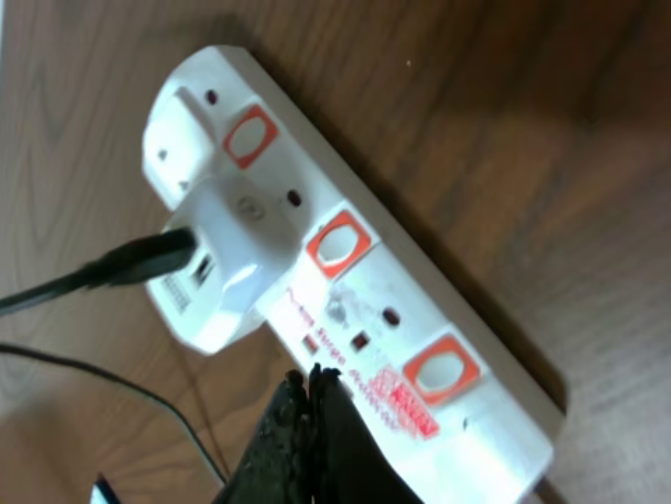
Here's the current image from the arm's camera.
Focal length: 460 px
Estimate the distance from the camera to the spot at (298, 389). Use millimetres. Roughly is fine. Just the number.

90

How far back from the lens is the spot at (263, 217) (millimetres)? Roughly is fine. Just the number.

155

Report the depth value at the spot at (583, 235). Use millimetres. Roughly is fine. Just the number.

143

Is the spot at (18, 230) nearer the camera than the spot at (592, 210), or is it the reverse?

spot at (592, 210)

how far away is the spot at (92, 469) from the camera in this shot
Use millimetres. Roughly is fine. Just the number.

469

For this image, determine the depth of the spot at (178, 42). Use millimetres. Roughly is fine. Just the number.

219

